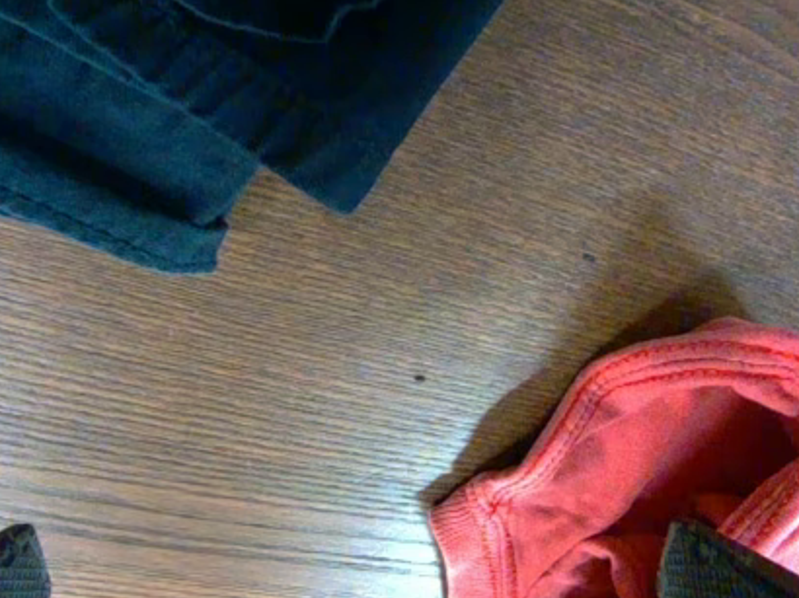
> To drag the navy garment at (86, 104) toward the centre of the photo, which way should it be pulled, right or left?
right
> If only the left half of the picture were kept, would the part of the navy garment at (86, 104) be cropped out?
no
> If this photo were flipped vertically, which side would the wrinkled orange cloth at (710, 427) be on, right or left?
right
